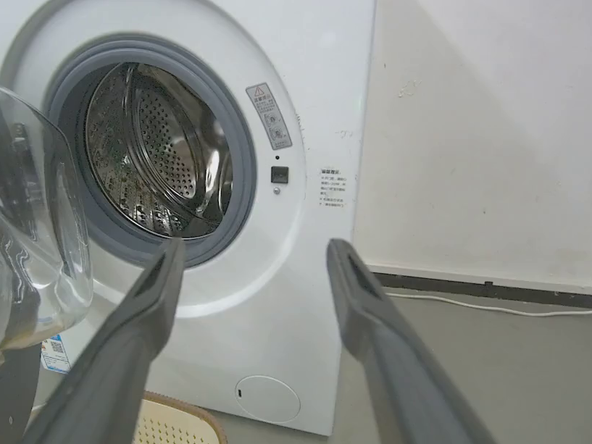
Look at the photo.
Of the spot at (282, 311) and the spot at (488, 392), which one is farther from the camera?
The spot at (488, 392).
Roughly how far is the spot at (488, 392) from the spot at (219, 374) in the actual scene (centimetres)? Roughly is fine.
Roughly 54 cm in a straight line.
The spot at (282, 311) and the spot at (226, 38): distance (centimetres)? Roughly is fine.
roughly 36 cm
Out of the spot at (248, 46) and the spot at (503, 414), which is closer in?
The spot at (248, 46) is nearer.
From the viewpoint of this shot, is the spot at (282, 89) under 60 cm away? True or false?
True
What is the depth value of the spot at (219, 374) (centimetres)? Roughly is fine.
About 59 cm.
